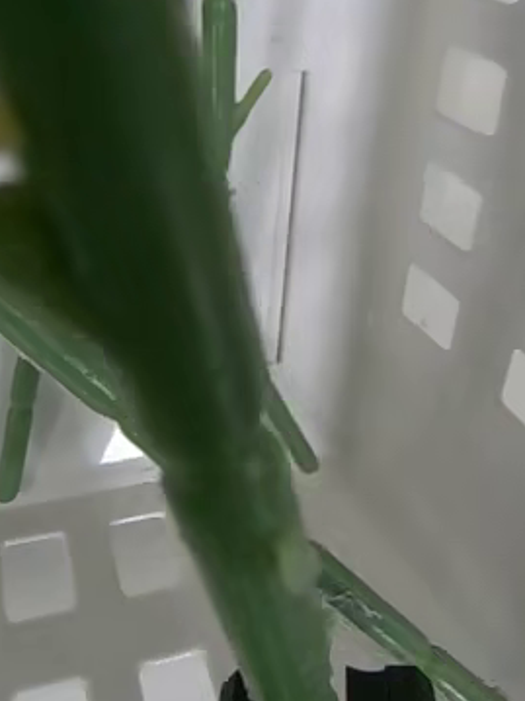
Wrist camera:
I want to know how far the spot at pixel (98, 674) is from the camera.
Depth: 16.9 centimetres.
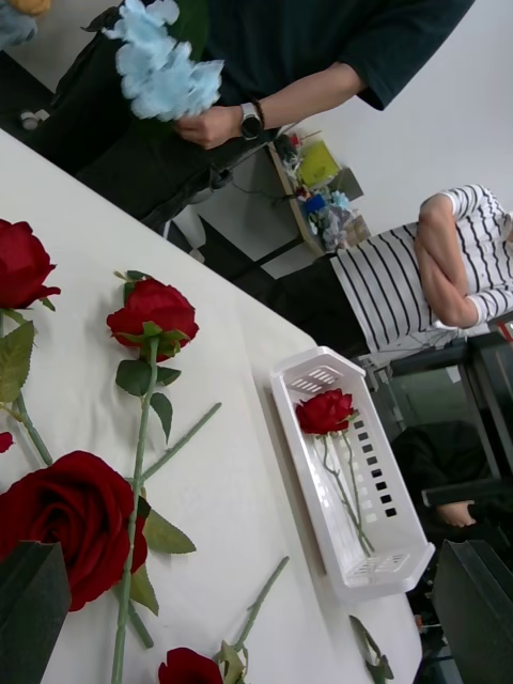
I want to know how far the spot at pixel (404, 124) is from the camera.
Depth: 243.5 centimetres.
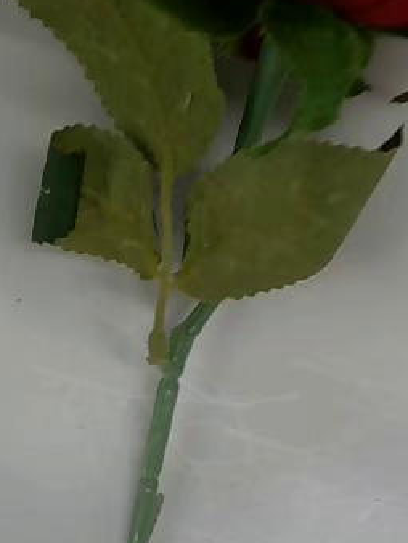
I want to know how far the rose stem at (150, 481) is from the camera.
Depth: 17.3 centimetres.
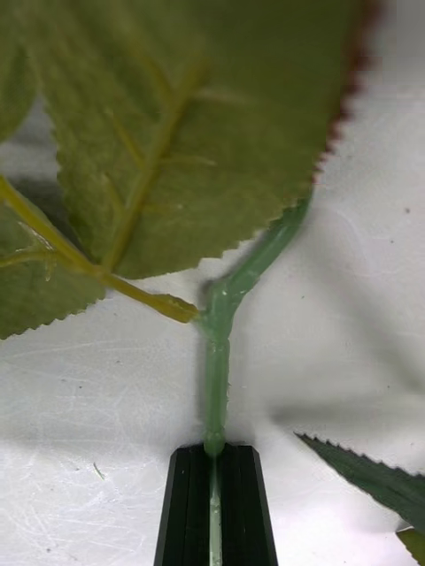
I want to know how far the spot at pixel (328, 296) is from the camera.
Depth: 7.2 centimetres.
